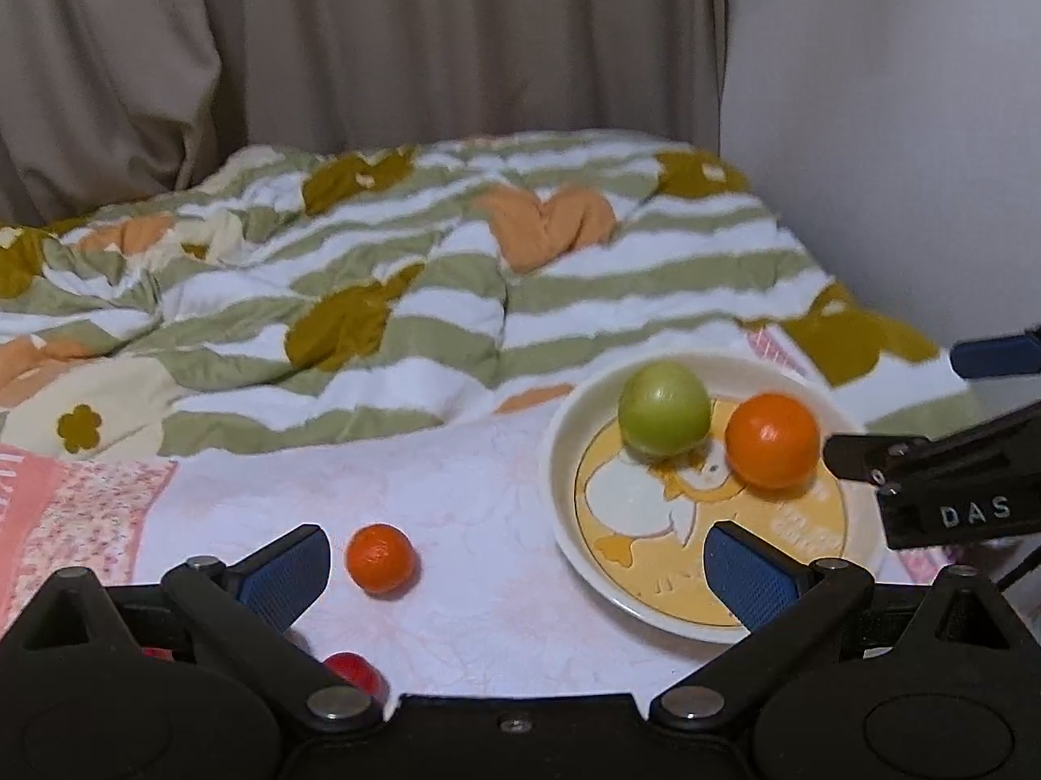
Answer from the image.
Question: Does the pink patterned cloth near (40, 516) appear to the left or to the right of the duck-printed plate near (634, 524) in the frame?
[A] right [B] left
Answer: B

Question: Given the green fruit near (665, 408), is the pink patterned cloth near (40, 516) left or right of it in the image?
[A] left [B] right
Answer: A

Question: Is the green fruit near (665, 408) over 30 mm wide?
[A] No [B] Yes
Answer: B

